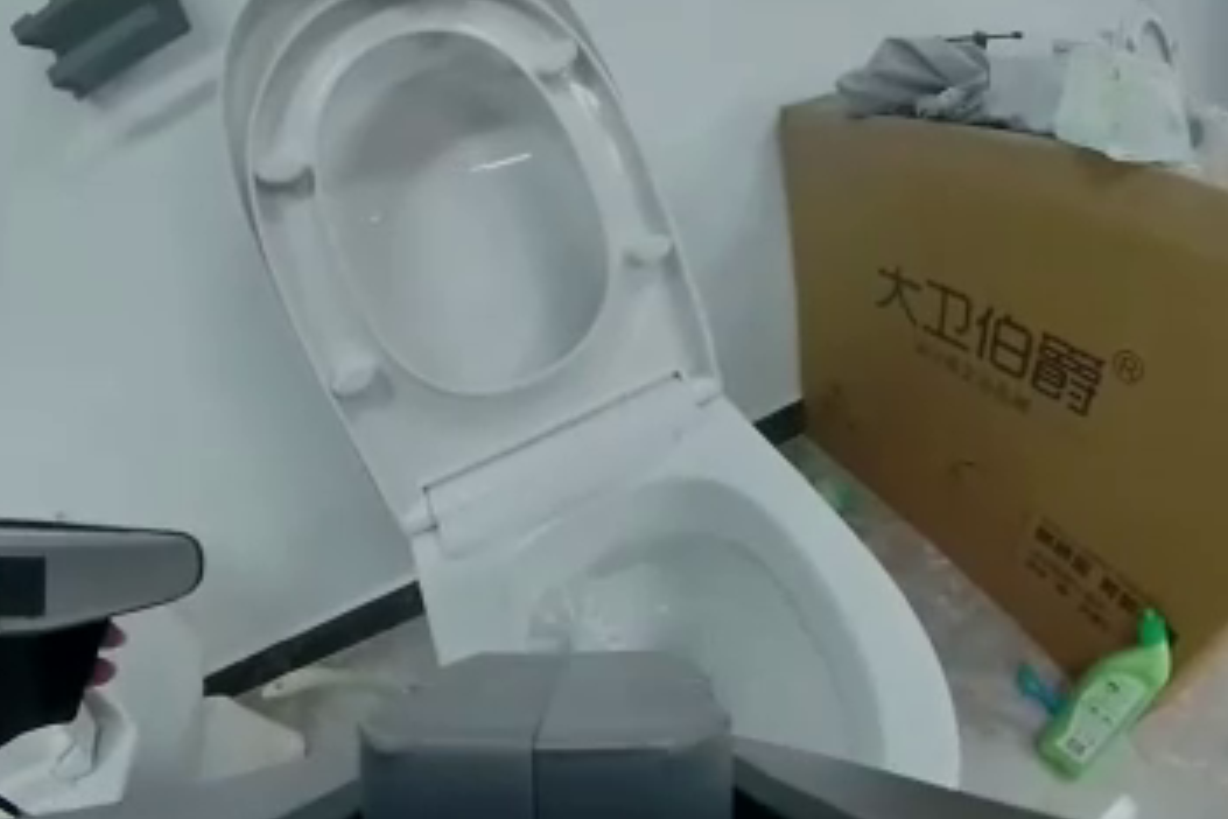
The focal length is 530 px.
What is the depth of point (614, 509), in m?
0.537
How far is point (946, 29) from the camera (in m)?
0.697
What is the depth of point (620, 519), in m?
0.544
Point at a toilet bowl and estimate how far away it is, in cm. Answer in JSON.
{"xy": [467, 232], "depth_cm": 49.7}
